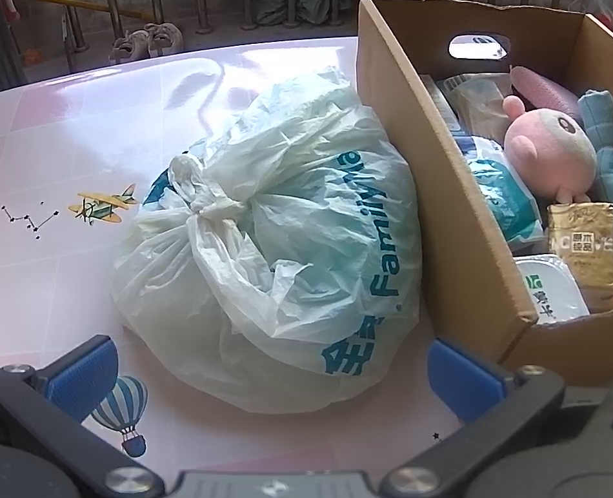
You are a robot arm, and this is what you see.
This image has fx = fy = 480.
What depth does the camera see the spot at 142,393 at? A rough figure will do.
The camera sees the spot at 142,393 at a depth of 0.30m.
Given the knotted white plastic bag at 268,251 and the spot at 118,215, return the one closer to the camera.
Of the knotted white plastic bag at 268,251 and the spot at 118,215, the one in front from the camera's view is the knotted white plastic bag at 268,251.
